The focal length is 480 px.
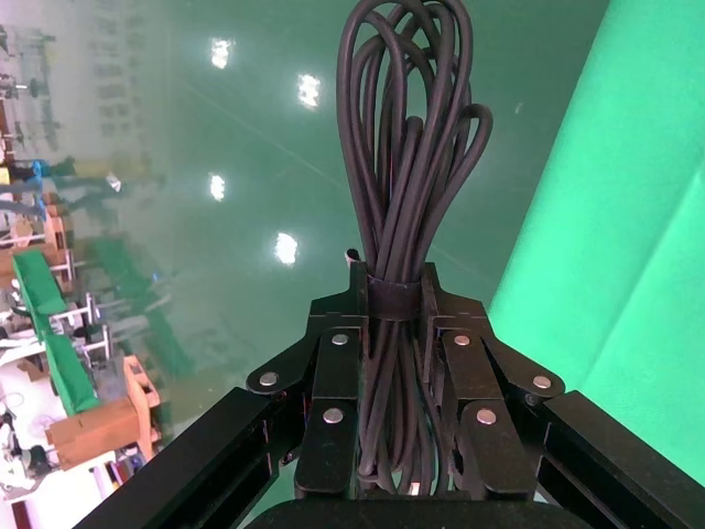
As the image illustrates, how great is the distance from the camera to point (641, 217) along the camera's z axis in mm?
364

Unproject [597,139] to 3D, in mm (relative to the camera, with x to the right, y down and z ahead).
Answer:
(197, -100, 378)

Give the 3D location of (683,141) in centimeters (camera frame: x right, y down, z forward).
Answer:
(23.6, -8.8, 33.3)

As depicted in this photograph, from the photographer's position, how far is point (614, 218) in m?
0.381

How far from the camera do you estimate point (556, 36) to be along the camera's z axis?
1.265 feet

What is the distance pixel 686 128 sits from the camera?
13.00 inches

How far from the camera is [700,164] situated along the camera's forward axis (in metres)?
0.328

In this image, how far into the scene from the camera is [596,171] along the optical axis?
0.384m

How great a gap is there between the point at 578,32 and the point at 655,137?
4.08 inches

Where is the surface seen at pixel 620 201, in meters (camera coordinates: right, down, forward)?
(0.214, -0.050, 0.374)

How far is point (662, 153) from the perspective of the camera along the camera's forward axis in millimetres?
344

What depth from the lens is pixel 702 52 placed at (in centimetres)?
31.5

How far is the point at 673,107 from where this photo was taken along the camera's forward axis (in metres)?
0.334
